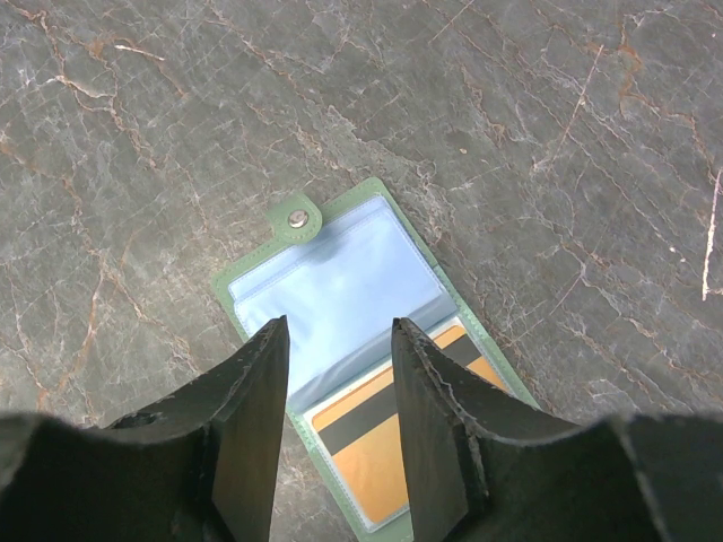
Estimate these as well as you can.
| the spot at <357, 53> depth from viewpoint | 27.7 centimeters |
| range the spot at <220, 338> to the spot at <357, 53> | 17.5 centimeters |
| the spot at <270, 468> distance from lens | 11.0 centimeters |
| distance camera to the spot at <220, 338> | 25.0 centimeters |
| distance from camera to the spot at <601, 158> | 25.7 centimeters |
